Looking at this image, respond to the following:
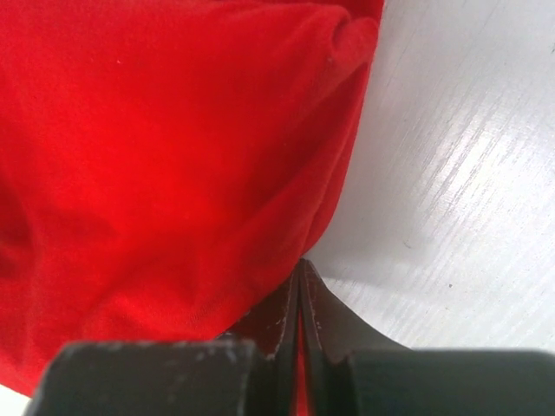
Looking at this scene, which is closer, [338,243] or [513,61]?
[513,61]

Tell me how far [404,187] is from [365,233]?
2.8cm

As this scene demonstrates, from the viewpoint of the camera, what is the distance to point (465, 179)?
0.459 ft

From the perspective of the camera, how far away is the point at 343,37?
109 millimetres

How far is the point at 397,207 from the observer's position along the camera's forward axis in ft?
0.492

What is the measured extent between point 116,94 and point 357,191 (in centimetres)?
11.1

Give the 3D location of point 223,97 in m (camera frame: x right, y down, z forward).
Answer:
(-0.020, -0.046, 0.129)

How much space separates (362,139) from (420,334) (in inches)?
4.16

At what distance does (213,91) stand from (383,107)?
6.9 cm

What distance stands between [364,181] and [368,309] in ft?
0.228

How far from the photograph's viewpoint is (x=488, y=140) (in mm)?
132

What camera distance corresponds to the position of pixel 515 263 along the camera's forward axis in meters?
0.146

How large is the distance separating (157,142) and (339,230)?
0.299 ft

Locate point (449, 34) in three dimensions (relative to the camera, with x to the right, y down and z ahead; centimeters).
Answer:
(6.6, -6.8, 12.0)

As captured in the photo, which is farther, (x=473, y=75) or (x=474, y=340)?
(x=474, y=340)

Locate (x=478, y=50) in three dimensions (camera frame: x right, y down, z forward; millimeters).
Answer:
(77, -62, 121)

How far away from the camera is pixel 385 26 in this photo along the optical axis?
122mm

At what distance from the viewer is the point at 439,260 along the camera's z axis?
0.511 ft

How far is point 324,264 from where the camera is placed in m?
0.166

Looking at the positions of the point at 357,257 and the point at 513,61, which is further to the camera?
the point at 357,257

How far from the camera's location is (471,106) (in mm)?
129
